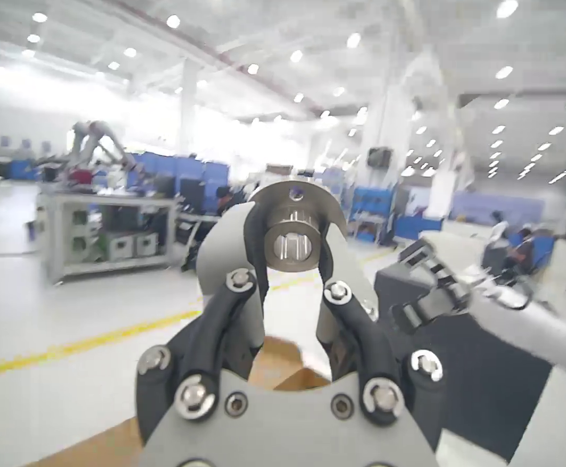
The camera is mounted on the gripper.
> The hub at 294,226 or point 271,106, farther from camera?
point 271,106
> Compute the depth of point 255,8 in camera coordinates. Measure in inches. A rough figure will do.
183 inches
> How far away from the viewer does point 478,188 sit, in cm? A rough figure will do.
725 centimeters
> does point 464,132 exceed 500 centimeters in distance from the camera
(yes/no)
yes
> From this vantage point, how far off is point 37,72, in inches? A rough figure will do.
216 inches
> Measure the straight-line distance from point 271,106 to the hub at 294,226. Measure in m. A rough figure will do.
8.55 meters
